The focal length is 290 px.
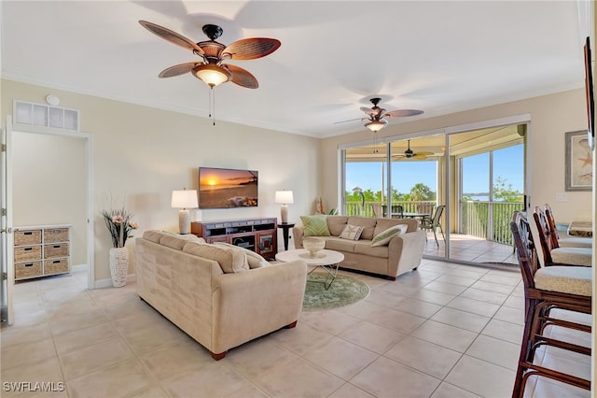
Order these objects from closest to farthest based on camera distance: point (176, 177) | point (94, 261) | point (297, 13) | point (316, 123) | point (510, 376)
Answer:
1. point (510, 376)
2. point (297, 13)
3. point (94, 261)
4. point (176, 177)
5. point (316, 123)

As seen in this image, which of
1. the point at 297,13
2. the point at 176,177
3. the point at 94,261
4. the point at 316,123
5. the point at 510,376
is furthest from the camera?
the point at 316,123

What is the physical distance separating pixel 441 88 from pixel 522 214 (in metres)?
2.72

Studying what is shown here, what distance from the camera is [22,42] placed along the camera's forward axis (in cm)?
281

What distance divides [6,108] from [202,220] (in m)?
2.87

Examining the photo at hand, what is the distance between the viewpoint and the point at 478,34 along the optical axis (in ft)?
9.05

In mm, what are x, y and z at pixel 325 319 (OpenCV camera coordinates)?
(274, 1236, 2971)

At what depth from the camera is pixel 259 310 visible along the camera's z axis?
242cm

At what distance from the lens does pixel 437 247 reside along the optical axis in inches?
260

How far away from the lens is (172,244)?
285cm

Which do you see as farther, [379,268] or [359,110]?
[359,110]

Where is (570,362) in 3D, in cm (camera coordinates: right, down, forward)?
(205, 123, 217)

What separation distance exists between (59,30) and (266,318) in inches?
126

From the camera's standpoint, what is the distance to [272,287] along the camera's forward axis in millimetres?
2477

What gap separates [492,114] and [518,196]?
1.74 meters

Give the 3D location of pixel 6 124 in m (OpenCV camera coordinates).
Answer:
(-2.90, -0.74, 2.87)

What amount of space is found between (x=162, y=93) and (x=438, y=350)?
4.67m

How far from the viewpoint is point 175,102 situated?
185 inches

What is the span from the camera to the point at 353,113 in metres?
5.50

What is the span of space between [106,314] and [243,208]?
120 inches

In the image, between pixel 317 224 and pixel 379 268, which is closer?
pixel 379 268

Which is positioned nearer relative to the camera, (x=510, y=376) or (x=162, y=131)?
(x=510, y=376)

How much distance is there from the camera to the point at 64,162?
498 cm
